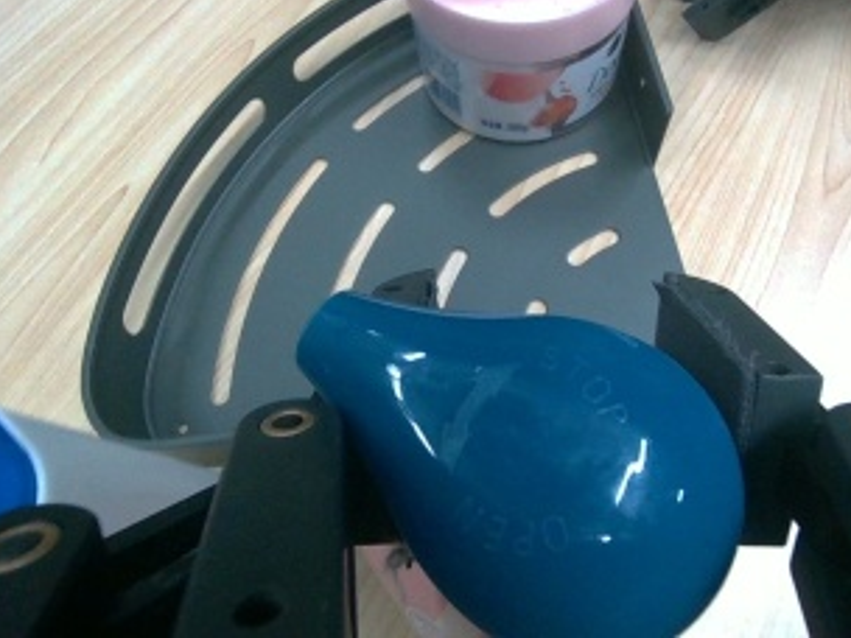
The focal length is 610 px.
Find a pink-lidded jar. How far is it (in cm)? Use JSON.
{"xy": [524, 37], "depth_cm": 22.0}
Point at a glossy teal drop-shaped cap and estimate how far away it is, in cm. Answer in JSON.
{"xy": [530, 457], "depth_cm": 7.2}
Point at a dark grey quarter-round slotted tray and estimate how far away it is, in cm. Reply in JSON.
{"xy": [261, 247], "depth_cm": 26.4}
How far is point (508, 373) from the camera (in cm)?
7.8
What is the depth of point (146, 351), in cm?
24.0
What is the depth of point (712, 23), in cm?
28.3
